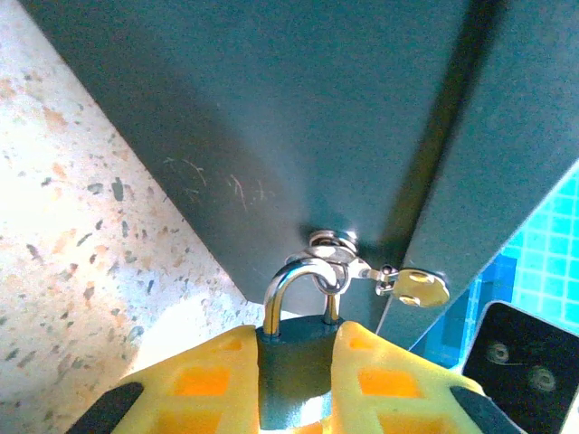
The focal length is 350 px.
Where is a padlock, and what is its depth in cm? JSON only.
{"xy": [296, 345], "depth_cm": 7.9}
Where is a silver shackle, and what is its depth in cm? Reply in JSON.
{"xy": [308, 266], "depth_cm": 7.9}
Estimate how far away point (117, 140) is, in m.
0.07
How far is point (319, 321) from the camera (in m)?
0.09
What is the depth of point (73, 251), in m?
0.07
